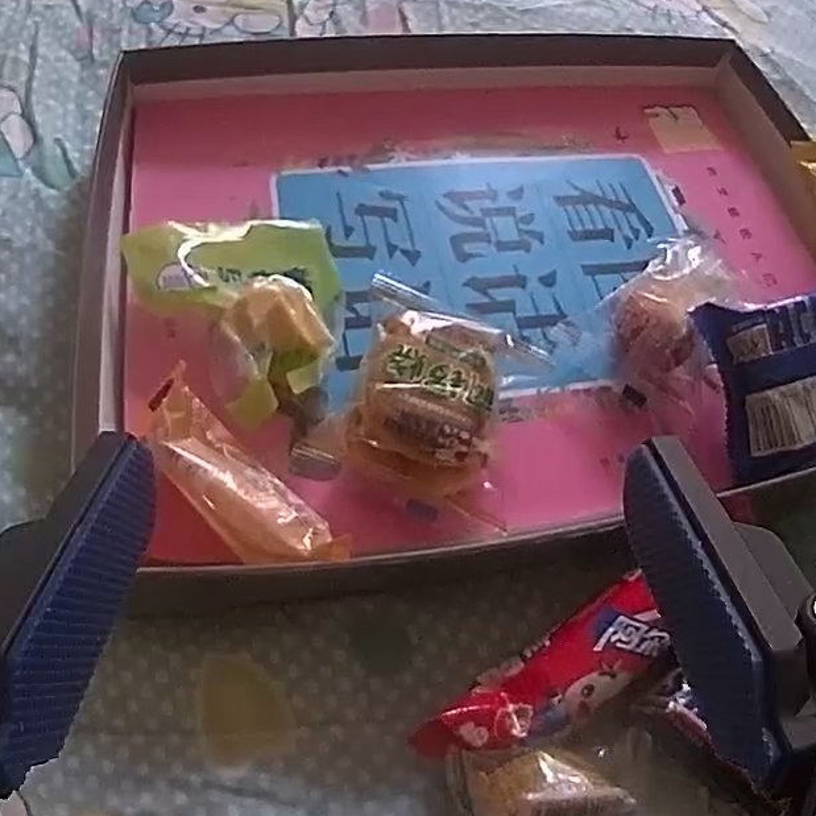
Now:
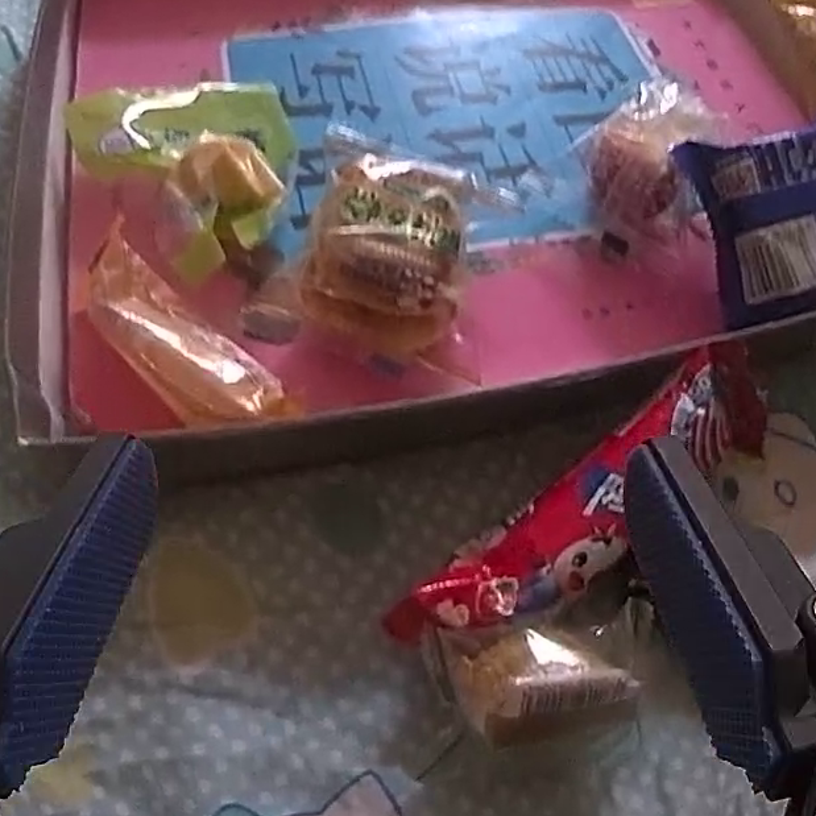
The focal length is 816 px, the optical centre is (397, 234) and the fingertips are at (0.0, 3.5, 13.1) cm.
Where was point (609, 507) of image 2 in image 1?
[616, 644]
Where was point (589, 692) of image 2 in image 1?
[591, 807]
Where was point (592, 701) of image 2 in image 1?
[593, 815]
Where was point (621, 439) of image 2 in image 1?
[631, 585]
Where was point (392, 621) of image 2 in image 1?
[417, 739]
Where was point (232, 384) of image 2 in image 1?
[284, 525]
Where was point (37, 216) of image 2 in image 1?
[96, 345]
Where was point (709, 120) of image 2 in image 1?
[729, 281]
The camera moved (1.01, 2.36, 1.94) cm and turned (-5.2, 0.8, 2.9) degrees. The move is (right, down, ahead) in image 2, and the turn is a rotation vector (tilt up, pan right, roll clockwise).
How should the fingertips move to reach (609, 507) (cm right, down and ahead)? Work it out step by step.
Match in image 1: (616, 644)
Lens distortion: too large to triangulate
Depth by eye: about 18.3 cm
Right of the camera: about 5.1 cm
Down from the camera: about 6.5 cm
From the fingertips = (right, down, depth) - fingertips = (5.1, 6.5, 18.3) - (0.0, 3.5, 13.1) = (5.1, 3.0, 5.2) cm
Between the fingers? no
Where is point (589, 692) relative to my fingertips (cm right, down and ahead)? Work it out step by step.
Match in image 1: (591, 807)
Lens distortion: too large to triangulate
Depth by eye: about 15.1 cm
Right of the camera: about 4.1 cm
Down from the camera: about 9.8 cm
From the fingertips = (right, down, depth) - fingertips = (4.1, 9.8, 15.1) - (0.0, 3.5, 13.1) = (4.1, 6.3, 2.0) cm
Between the fingers? no
